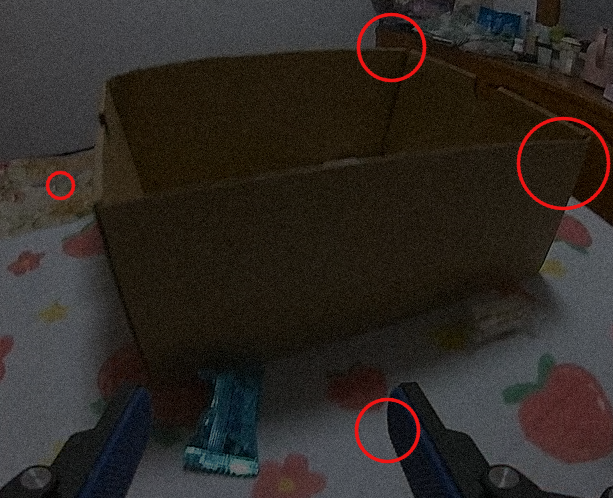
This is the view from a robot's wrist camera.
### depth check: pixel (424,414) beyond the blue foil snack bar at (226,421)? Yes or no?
no

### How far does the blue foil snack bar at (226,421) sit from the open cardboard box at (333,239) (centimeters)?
about 10.2 cm

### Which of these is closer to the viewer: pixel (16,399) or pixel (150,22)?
pixel (16,399)

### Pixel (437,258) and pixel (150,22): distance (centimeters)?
about 192.7 cm

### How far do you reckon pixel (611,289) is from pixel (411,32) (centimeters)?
about 195.1 cm

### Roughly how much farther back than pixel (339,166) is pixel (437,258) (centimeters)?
about 6.9 cm

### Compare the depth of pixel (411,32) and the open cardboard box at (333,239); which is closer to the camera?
the open cardboard box at (333,239)

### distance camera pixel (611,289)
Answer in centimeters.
about 31.2 cm

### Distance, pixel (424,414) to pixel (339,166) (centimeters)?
about 11.4 cm

